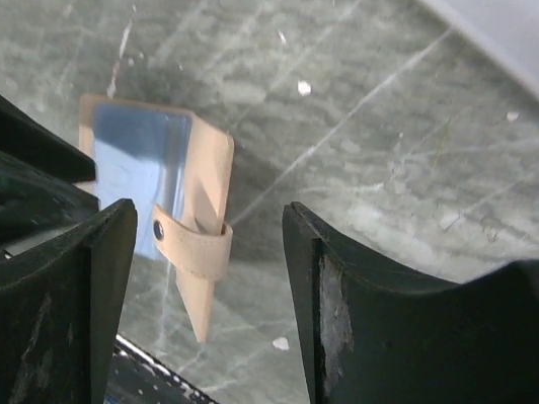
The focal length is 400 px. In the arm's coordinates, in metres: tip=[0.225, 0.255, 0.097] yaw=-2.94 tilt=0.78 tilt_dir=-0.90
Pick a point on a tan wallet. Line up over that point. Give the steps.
Tan wallet: at (193, 241)
Where the gripper would land: (281, 159)
Error right in the picture ≈ -0.016 m
Error up in the picture ≈ -0.022 m
Picture right, in the arm's axes = (cos(yaw), sin(yaw)) = (cos(-2.94), sin(-2.94)) = (-0.980, -0.200)
Picture up, in the arm's axes = (-sin(yaw), cos(yaw)) = (0.200, -0.980)
Move = error right × picture right + error up × picture up = -0.016 × (-0.980, -0.200) + (-0.022) × (0.200, -0.980) = (0.011, 0.025) m
Target = tip + move = (0.225, 0.255) + (0.011, 0.025) = (0.236, 0.280) m
Length of the move = √(0.011² + 0.025²) = 0.027 m
Already lined up (within 0.02 m)? 0.027 ≥ 0.02, so no
